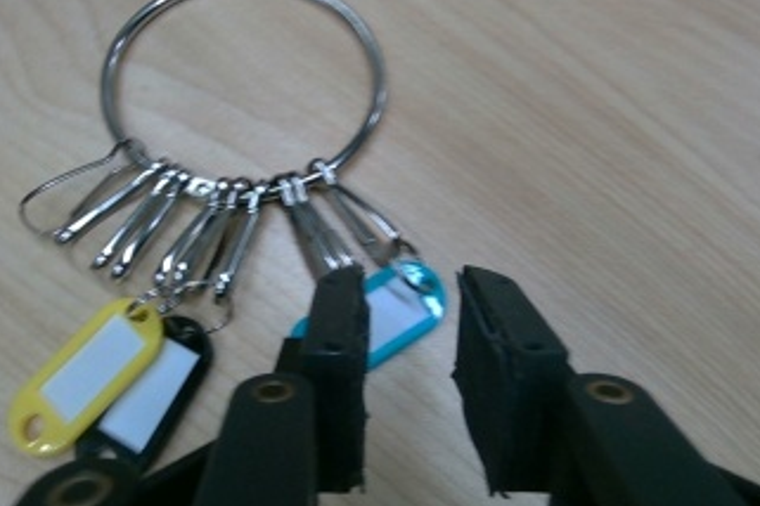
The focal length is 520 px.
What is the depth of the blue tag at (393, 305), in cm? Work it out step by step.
Physical size ≈ 2.2 cm
Endpoints: (375, 277), (415, 341)
Size in the image = √((415 − 375)² + (341 − 277)²) = 75 px
Distance from the camera = focal length × physical size / size in the image = 520 × 2.2 / 75 = 15.3 cm
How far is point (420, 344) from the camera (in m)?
0.150
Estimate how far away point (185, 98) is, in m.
0.168
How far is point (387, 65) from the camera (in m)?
0.174
